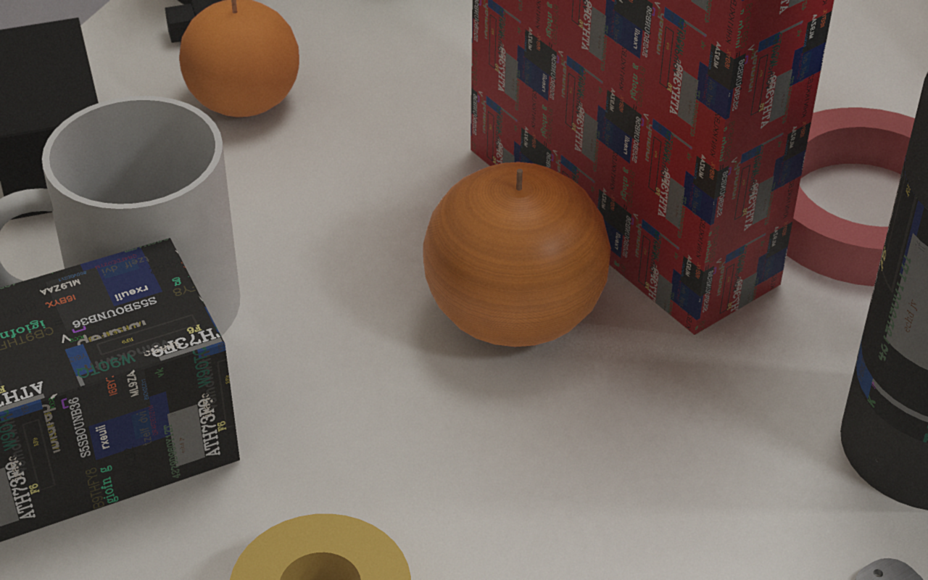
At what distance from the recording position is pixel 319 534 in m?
0.676

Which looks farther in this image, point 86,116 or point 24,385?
point 86,116

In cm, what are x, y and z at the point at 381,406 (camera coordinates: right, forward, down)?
(-3.6, 75.2, 5.2)

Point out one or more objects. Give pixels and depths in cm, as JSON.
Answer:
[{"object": "mug", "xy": [138, 170], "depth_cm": 78.7}]

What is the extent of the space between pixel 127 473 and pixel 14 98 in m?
0.224

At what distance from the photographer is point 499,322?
739 millimetres

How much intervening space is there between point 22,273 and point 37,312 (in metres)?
0.130

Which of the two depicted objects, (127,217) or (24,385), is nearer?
(24,385)

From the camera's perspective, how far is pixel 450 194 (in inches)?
29.70

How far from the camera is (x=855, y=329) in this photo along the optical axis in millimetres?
789

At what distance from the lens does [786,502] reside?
0.715 meters

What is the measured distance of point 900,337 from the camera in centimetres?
66.5

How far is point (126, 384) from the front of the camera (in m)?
0.669

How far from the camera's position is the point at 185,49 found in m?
0.873

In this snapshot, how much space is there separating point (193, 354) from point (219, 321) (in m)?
0.102

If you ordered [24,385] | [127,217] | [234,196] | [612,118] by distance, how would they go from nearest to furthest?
[24,385] → [127,217] → [612,118] → [234,196]

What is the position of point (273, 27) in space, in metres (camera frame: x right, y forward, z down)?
(-0.098, 0.871, -0.135)

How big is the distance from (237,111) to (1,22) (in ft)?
1.812
